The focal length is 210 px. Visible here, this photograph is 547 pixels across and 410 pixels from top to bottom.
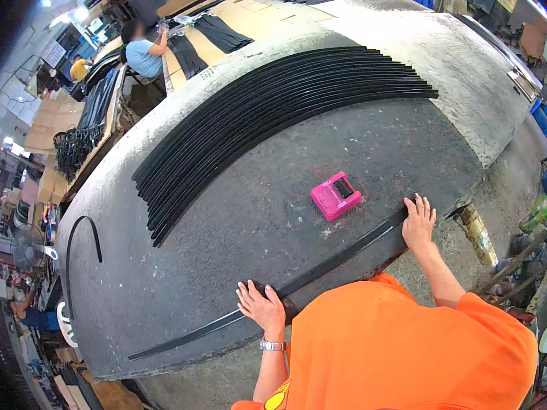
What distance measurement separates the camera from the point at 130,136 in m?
0.960

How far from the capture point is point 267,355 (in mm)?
407

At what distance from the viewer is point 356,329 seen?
268mm

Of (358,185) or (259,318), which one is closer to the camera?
(259,318)

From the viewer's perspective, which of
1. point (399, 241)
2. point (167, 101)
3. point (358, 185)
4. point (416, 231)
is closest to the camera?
point (416, 231)

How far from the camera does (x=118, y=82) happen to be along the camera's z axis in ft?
4.341

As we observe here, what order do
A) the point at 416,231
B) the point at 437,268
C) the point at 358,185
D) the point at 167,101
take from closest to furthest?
the point at 437,268 < the point at 416,231 < the point at 358,185 < the point at 167,101

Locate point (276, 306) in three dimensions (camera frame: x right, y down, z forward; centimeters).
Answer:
(0.4, 25.5, 48.8)

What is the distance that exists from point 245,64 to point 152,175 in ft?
2.199

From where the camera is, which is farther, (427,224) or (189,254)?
(189,254)

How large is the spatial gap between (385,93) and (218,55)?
0.929 metres

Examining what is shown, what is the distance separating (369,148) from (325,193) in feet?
0.713

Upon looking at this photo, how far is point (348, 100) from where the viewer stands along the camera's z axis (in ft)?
2.115

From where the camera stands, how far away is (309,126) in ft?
2.181

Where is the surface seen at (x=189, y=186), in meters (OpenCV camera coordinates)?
(-0.299, -0.066, 0.708)

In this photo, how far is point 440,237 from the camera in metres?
1.148

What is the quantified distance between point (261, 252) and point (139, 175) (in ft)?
2.164

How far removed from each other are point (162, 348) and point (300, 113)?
3.198 feet

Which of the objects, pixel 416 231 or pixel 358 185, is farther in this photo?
pixel 358 185

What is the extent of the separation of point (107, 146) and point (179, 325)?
126.5cm

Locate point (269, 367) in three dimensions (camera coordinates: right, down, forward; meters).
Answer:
(-0.018, 0.370, 0.377)

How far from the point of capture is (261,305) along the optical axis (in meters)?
0.487

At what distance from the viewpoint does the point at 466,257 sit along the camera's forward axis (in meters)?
1.073
